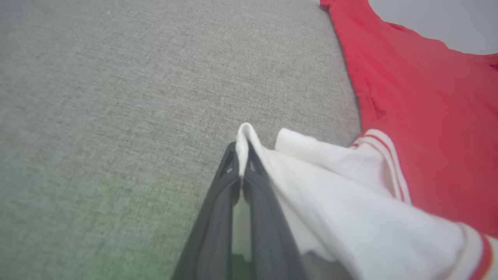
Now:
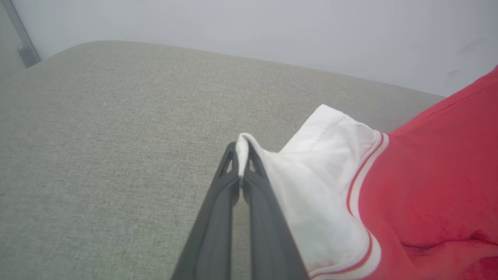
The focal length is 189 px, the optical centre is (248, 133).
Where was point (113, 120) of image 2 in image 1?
[117, 33]
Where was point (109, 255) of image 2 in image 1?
[76, 246]
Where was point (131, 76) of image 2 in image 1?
out of view
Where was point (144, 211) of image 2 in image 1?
[145, 178]
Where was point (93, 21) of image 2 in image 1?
out of view
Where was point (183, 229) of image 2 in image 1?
hidden
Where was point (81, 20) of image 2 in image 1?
out of view
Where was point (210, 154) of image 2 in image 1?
[257, 104]
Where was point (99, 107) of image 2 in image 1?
[100, 15]
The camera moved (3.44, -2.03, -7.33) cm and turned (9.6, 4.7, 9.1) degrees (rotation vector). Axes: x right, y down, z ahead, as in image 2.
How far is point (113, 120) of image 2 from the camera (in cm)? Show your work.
Same point in image 1: (117, 33)
Lens distortion: small
Without the rotation = (117, 33) rotated by (-9.6, -4.7, -9.1) degrees = (90, 88)
Parallax in y = 88 - 120 = -32 px
Pixels from centre = 88 - 133 = -45 px
Depth = (focal length · move down - pixels from centre · move ahead) / parallax = (189 · (-2.03) - (-45) · (-7.33)) / (-32) = (-383.67 - 329.85) / (-32) = -713.52 / (-32) = 22.3 cm
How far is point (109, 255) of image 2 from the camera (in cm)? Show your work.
Same point in image 1: (76, 246)
Lens distortion: too large to triangulate
Estimated depth ≈ 13.1 cm
